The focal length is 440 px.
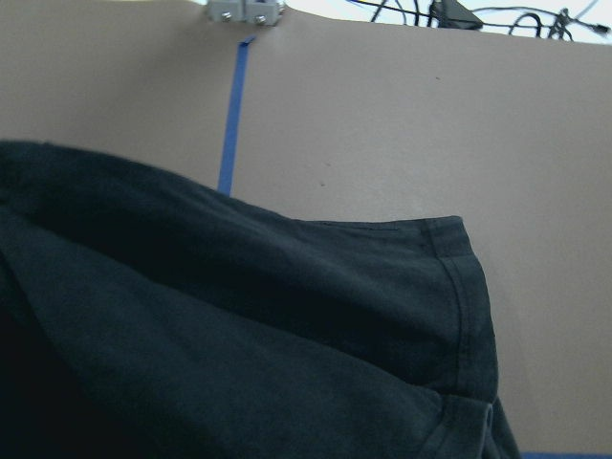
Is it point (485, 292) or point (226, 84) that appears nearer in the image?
point (485, 292)

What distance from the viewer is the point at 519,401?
0.884 feet

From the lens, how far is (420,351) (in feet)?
0.867

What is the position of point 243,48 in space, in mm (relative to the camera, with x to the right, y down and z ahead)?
(-60, -169, 415)

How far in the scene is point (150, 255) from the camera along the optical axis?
10.66 inches

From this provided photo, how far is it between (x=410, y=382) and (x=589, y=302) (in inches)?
5.94

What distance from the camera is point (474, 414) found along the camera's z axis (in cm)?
24.4

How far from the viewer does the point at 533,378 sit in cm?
27.7

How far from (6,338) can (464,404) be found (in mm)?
251

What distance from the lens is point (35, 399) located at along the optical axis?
22.2 centimetres

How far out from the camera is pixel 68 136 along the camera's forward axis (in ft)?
1.123

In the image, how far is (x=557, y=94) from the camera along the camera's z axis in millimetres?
426

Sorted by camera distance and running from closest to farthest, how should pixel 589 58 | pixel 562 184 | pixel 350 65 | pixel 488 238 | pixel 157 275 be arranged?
pixel 157 275 → pixel 488 238 → pixel 562 184 → pixel 350 65 → pixel 589 58

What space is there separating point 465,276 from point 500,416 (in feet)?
0.277

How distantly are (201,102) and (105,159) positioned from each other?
0.117m

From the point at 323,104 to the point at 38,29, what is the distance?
0.274 metres

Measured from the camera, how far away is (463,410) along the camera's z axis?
24.6 centimetres

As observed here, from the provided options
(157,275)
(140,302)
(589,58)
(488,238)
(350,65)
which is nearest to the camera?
(140,302)

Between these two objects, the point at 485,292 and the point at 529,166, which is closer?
the point at 485,292

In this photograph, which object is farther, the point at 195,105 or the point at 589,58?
the point at 589,58

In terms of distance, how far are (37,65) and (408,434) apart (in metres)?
0.407

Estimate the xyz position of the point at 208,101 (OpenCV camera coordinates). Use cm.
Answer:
(-8.3, -10.7, 37.5)

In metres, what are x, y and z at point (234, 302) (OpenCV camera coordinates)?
(-0.044, 0.045, 0.267)
